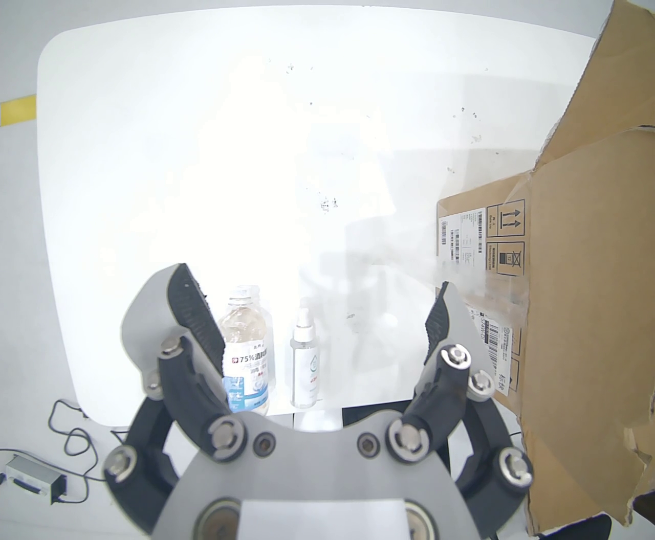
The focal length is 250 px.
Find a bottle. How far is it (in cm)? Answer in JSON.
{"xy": [303, 343], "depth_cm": 33.6}
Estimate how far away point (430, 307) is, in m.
0.376
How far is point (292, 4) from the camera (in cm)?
31.3
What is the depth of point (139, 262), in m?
0.336
